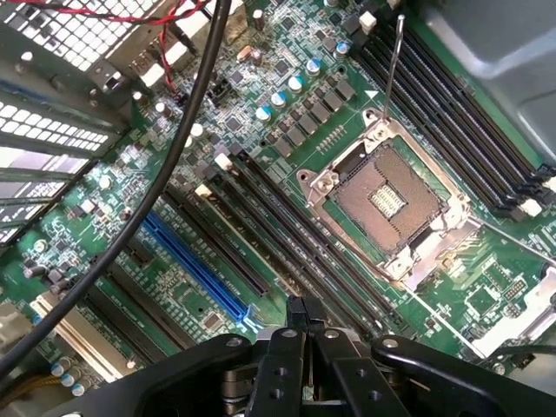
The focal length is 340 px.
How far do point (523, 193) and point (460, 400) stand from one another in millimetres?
174

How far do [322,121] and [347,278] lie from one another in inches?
3.94

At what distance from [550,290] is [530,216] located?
7.1 centimetres

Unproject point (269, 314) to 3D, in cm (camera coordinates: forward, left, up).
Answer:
(22.2, 0.5, -6.7)

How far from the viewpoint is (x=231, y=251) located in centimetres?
20.9

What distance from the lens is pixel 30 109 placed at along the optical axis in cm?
13.3

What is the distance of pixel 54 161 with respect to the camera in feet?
0.59

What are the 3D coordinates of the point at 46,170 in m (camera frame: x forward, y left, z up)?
(0.183, 0.125, 0.023)

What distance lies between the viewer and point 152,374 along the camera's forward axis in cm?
8.6

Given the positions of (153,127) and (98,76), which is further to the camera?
(153,127)

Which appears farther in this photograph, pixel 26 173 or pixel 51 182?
pixel 51 182

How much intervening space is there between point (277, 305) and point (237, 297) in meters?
0.03

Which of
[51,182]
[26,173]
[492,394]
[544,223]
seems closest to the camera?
[492,394]

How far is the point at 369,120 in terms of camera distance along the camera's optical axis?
21.3 centimetres

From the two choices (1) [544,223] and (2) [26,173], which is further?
(1) [544,223]

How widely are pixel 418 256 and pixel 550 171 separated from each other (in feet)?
0.31

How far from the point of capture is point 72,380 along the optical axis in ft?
0.70

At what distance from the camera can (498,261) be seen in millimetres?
220

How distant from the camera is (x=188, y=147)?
0.688ft

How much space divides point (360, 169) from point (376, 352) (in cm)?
13.2

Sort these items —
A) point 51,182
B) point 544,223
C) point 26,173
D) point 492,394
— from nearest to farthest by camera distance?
point 492,394 < point 26,173 < point 51,182 < point 544,223

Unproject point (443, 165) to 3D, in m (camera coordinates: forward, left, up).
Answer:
(0.217, -0.106, 0.030)

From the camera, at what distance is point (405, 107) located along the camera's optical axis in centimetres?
20.8
